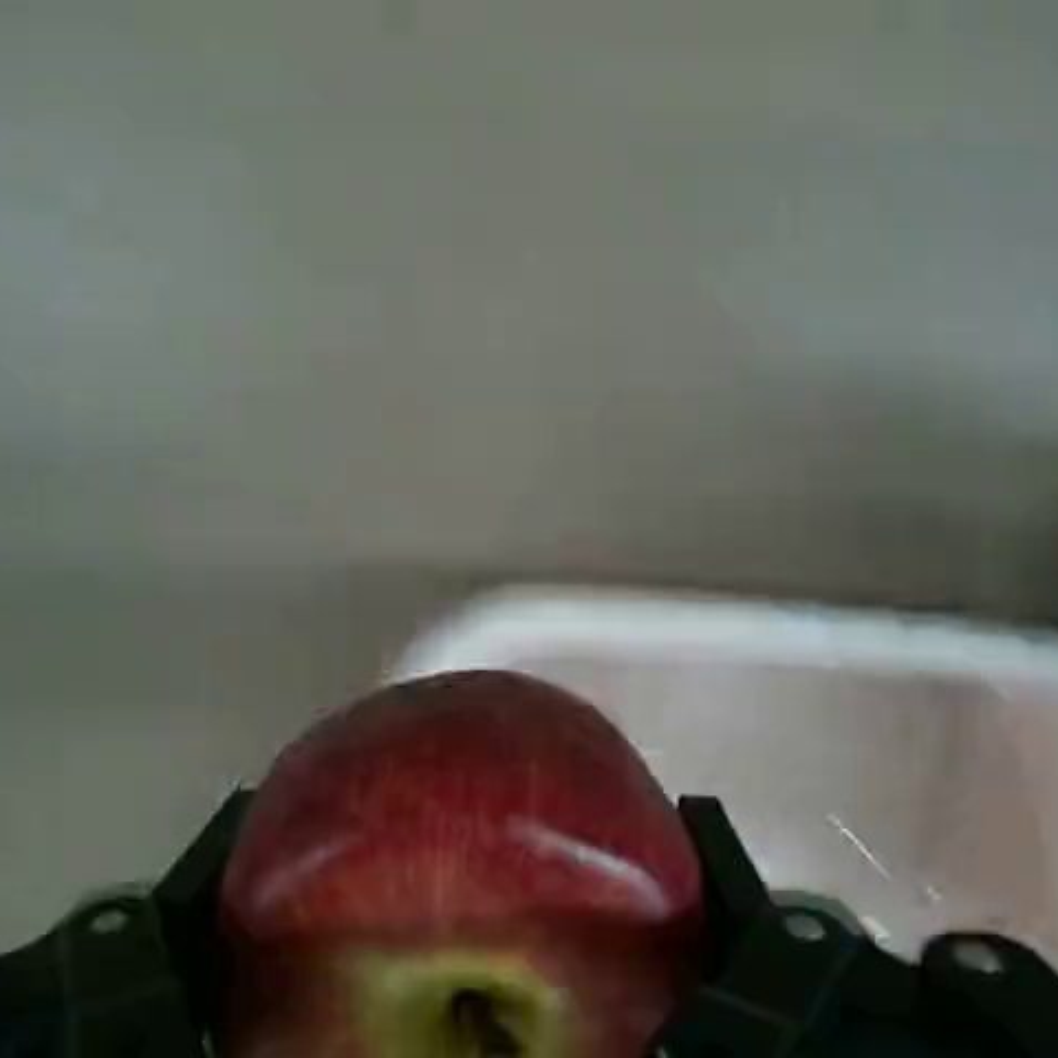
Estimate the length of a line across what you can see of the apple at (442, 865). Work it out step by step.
True size ≈ 6.3 cm
Edges: (228, 865), (697, 865)
Size in the image = 697 - 228 = 469 px
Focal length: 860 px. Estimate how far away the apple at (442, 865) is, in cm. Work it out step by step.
Distance = focal length * true size / size in the image = 860 * 6.3 / 469 = 11.6 cm
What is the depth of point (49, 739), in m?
0.414
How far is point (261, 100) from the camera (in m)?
0.374
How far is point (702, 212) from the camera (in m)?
0.391
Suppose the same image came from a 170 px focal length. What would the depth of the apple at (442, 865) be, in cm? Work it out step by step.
Distance = focal length * true size / size in the image = 170 * 6.3 / 469 = 2.3 cm
